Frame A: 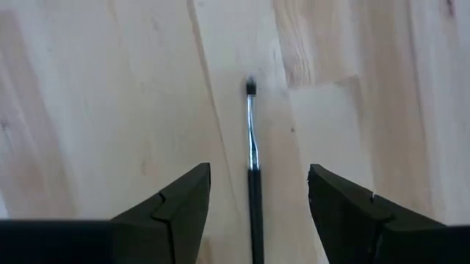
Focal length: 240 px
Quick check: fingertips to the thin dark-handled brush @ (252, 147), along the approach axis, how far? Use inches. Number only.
1.5

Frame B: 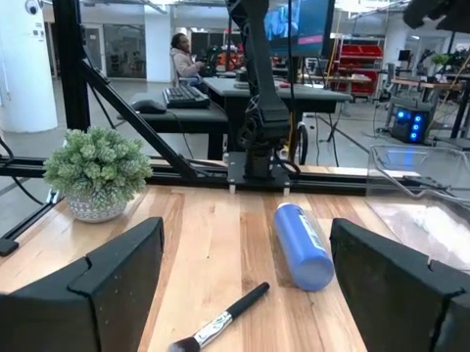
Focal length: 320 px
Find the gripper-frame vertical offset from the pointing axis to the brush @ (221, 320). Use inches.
down: 7.4

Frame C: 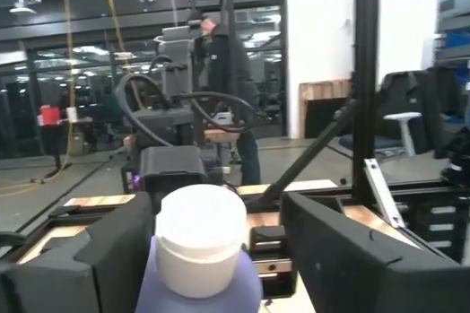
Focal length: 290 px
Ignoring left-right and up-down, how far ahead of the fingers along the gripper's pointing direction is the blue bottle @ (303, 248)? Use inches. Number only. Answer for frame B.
8.8

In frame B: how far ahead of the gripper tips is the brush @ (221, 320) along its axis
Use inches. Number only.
5.9

